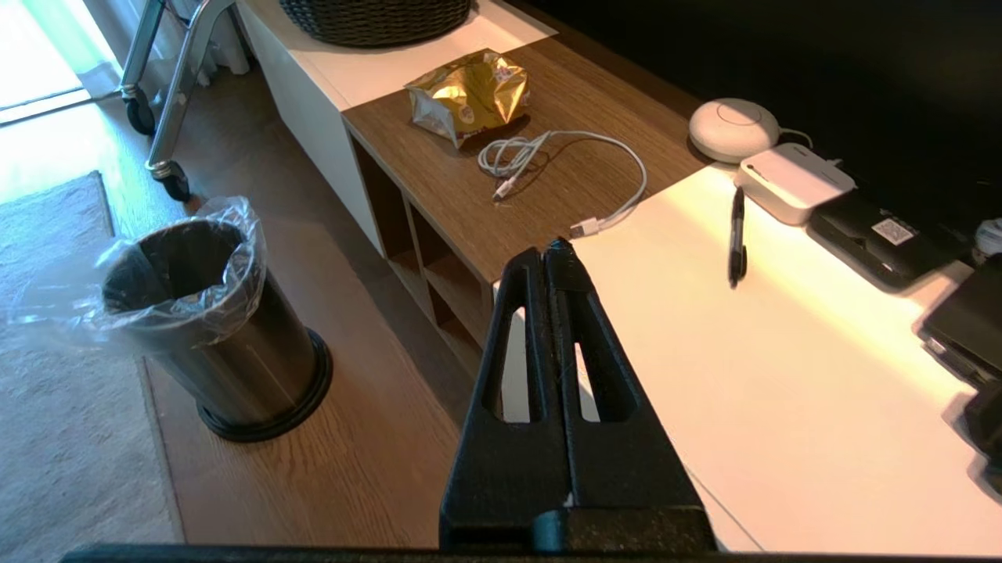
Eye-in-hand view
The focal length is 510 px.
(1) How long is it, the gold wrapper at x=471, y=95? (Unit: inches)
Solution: 6.0 inches.
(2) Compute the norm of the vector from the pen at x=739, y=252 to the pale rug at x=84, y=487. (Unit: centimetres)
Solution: 99.2 centimetres.
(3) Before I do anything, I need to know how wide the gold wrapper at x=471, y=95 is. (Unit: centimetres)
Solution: 9.6 centimetres.
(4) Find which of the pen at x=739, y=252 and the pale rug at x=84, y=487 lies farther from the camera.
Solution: The pale rug.
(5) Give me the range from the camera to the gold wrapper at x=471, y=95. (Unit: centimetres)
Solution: 60.1 centimetres.
